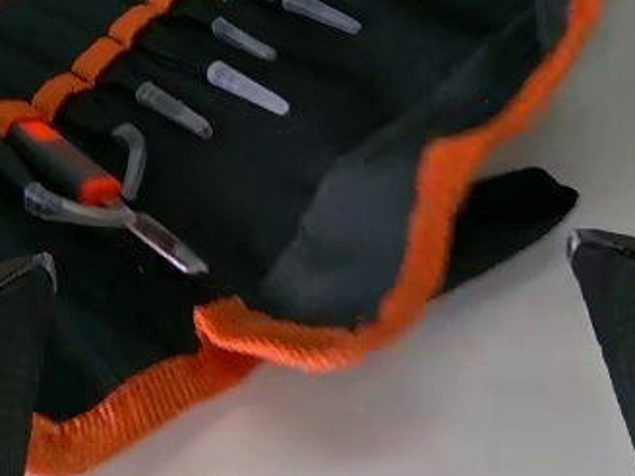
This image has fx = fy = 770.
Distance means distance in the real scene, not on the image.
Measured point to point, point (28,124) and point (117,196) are 31 millimetres apart.
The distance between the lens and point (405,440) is 132 millimetres.
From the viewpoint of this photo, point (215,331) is 127 millimetres away.
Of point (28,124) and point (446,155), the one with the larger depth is point (28,124).
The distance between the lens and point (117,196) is 165 millimetres.
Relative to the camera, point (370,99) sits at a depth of 168 millimetres.
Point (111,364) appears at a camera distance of 128 millimetres.
